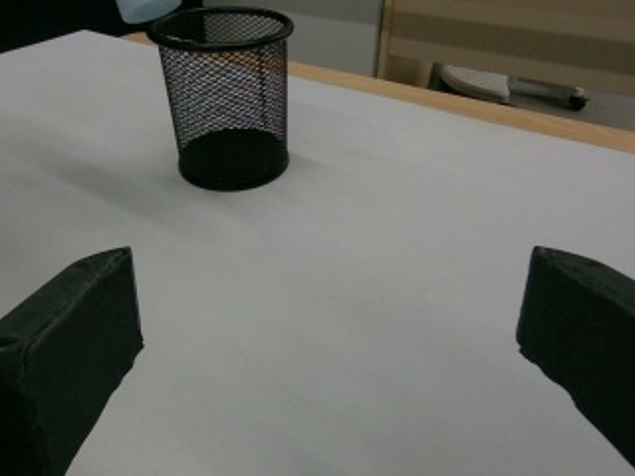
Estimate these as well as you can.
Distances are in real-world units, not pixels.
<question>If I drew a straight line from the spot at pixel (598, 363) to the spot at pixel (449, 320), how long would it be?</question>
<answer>roughly 13.7 centimeters</answer>
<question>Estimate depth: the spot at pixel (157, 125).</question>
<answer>roughly 36.8 centimeters</answer>
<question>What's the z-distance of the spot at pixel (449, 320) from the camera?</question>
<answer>roughly 21.3 centimeters</answer>
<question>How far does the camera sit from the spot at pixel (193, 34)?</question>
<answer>roughly 28.4 centimeters</answer>
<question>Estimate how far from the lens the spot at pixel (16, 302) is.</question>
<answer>roughly 21.2 centimeters</answer>
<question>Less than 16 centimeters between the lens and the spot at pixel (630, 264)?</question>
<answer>no</answer>
